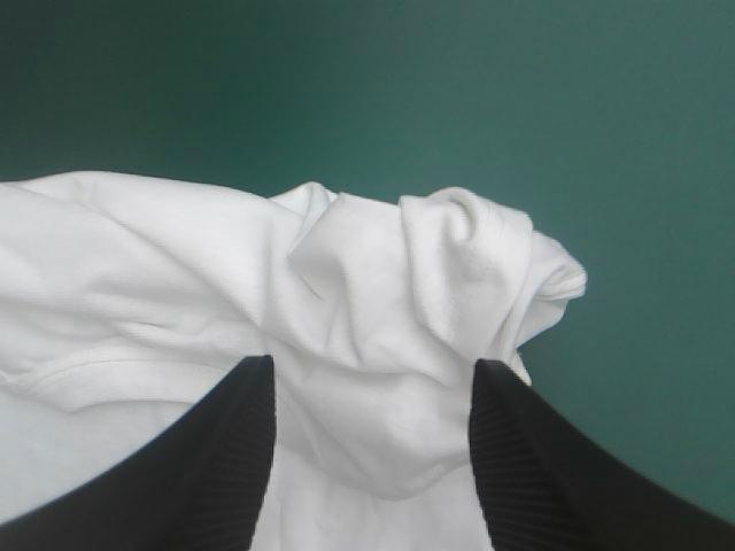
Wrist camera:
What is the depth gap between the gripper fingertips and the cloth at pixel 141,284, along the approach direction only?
About 13.6 centimeters.
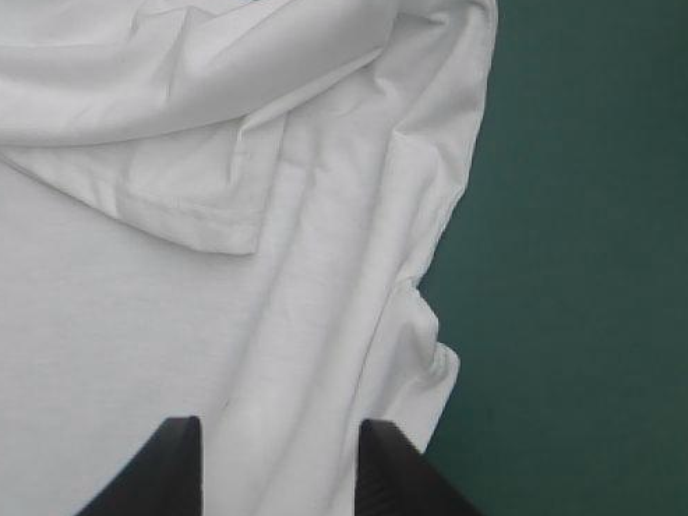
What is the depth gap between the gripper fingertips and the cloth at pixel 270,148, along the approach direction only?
About 24.0 centimeters.
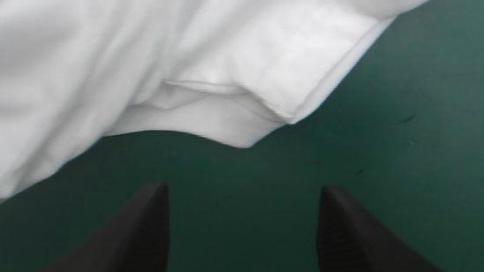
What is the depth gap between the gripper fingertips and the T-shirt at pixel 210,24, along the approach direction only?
About 8.4 centimeters.
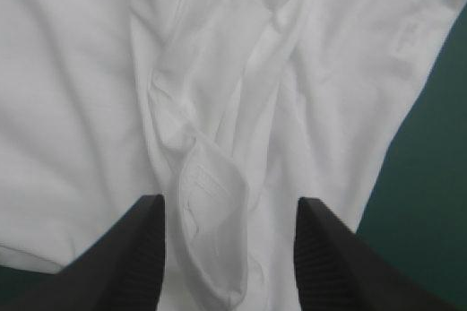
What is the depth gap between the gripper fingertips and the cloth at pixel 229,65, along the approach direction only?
About 11.6 centimeters.
